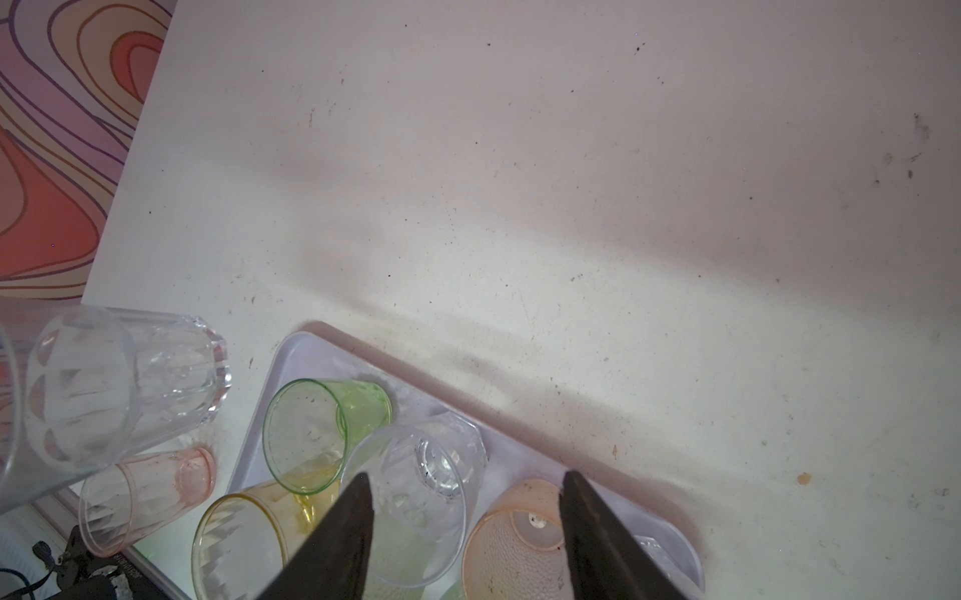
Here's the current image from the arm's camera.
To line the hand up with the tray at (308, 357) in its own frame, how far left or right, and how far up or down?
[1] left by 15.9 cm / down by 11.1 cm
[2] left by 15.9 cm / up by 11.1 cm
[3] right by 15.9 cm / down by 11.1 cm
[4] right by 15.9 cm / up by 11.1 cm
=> 1
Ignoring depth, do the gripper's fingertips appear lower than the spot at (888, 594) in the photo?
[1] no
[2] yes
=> 1
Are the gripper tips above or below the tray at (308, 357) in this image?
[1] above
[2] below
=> 2
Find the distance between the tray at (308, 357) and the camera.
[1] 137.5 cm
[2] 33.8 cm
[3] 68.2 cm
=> 2
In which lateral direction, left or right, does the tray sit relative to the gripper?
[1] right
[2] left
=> 2
